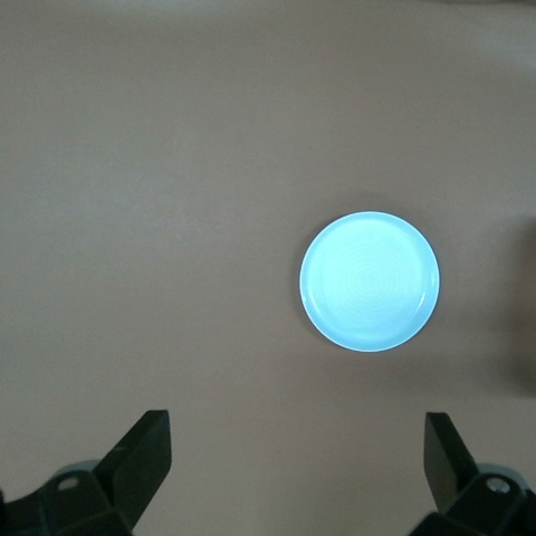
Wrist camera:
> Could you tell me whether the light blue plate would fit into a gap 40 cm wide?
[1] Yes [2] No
[1]
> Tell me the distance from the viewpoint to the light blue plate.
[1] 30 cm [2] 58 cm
[2]
